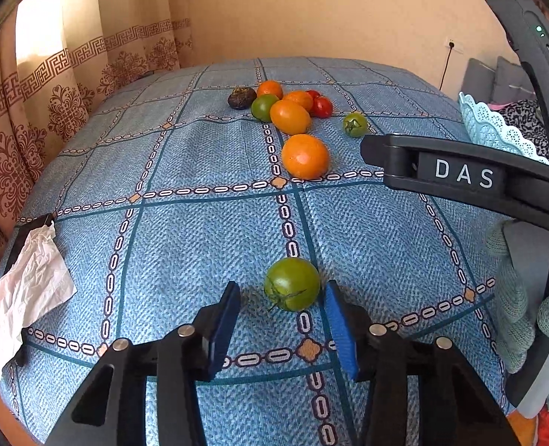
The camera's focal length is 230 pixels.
Tell me the distance from the viewpoint to the surface at (396,268). Roughly is fine. Tell me briefly. Answer: About 14 cm from the camera.
How far away from the viewer does the surface at (177,302) sit? Roughly is fine. Tell me briefly. Answer: Close to 12 cm.
Depth reading at the surface at (214,349)? Roughly is fine. Tell me briefly. Answer: Roughly 7 cm from the viewpoint.
